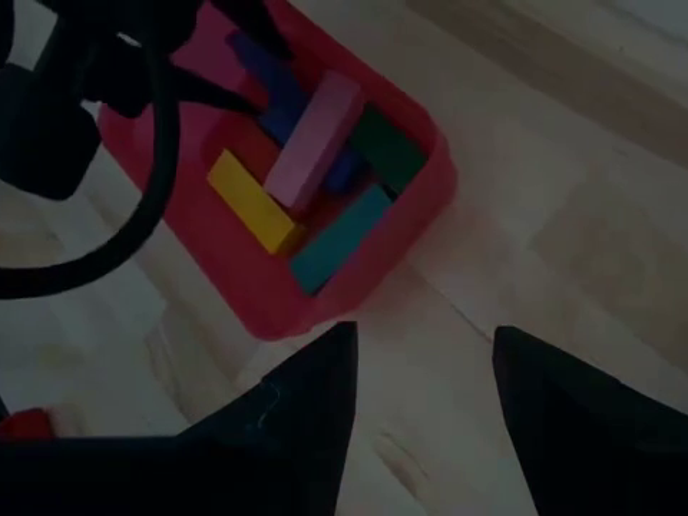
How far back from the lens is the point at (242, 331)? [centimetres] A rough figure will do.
31 centimetres
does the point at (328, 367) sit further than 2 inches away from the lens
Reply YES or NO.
YES
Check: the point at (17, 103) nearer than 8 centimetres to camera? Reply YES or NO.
NO
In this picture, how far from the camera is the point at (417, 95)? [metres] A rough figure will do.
0.26 metres
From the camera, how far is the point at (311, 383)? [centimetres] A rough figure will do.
7 centimetres
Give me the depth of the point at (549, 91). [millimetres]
224 millimetres
